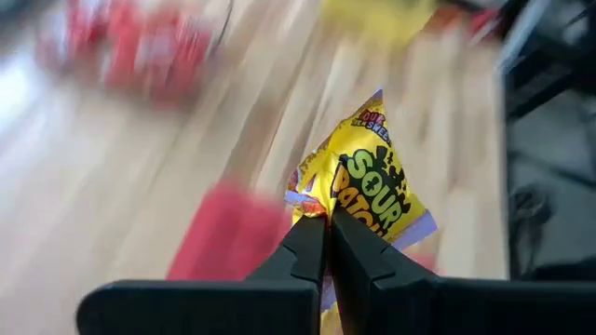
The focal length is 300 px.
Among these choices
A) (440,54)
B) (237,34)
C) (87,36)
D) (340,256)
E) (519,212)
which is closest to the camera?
(340,256)

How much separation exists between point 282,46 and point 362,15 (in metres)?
0.153

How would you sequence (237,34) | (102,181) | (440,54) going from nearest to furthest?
(102,181)
(237,34)
(440,54)

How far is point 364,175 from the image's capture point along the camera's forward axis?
0.110 metres

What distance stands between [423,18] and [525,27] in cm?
24.8

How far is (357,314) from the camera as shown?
0.070m

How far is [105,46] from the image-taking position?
40.2 cm

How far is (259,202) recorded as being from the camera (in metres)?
0.369

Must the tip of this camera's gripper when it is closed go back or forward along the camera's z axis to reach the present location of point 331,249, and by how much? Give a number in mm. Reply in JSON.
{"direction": "back", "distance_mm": 19}

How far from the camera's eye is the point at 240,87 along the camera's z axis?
0.435m

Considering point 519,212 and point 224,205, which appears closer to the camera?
point 224,205

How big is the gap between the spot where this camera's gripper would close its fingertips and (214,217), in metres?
0.261

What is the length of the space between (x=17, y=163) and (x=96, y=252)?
0.441 ft

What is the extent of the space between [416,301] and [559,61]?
2.823ft

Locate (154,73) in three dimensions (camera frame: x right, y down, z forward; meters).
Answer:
(-0.170, -0.113, 0.350)

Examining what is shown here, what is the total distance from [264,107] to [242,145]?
0.233 ft

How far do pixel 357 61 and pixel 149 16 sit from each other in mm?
328

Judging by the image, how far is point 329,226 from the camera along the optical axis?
0.091m

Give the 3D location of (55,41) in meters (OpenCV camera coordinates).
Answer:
(-0.316, -0.166, 0.385)

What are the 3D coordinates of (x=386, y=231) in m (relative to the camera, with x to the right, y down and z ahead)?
(0.033, 0.024, 0.116)

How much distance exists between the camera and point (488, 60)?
60.7 cm

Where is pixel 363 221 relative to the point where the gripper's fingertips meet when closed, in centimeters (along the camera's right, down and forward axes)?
(1.3, 0.0, 0.2)

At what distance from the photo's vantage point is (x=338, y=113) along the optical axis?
45.9 centimetres

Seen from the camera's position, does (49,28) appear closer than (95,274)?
No

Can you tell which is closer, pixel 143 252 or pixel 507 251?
pixel 143 252

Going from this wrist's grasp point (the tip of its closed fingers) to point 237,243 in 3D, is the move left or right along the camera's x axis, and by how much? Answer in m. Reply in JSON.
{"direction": "left", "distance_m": 0.081}

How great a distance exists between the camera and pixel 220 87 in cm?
42.6
